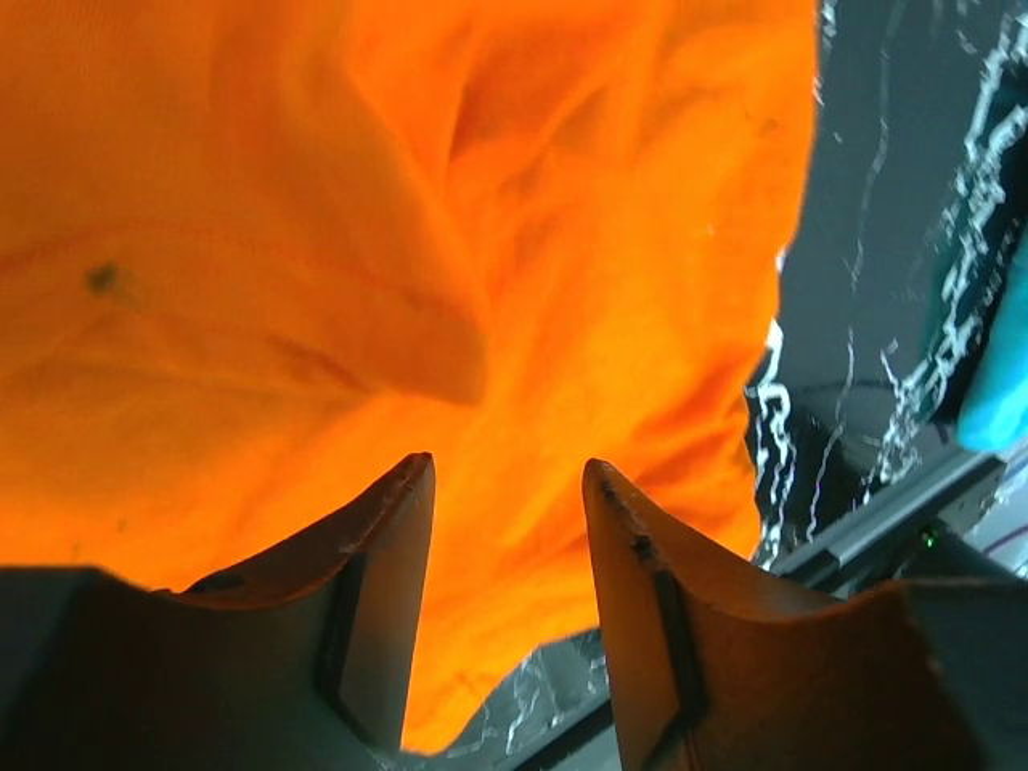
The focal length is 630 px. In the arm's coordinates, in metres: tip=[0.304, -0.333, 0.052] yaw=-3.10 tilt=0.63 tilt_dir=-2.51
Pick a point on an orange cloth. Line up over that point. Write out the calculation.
Orange cloth: pixel (318, 240)
Where the gripper would land: (445, 405)
Error right in the image ~ -0.029 m
Error up in the image ~ 0.052 m
Image right, in the arm's axes = (cos(yaw), sin(yaw)) = (cos(-3.10), sin(-3.10)) = (-0.999, -0.042)
Image up, in the arm's axes = (-sin(yaw), cos(yaw)) = (0.042, -0.999)
Move = error right * image right + error up * image up = -0.029 * (-0.999, -0.042) + 0.052 * (0.042, -0.999) = (0.031, -0.051) m
New position = tip + move = (0.304, -0.333) + (0.031, -0.051) = (0.335, -0.384) m
Distance to move = sqrt(0.031**2 + (-0.051)**2) = 0.060 m
Lined up already (within 0.02 m)? 0.060 >= 0.02, so no
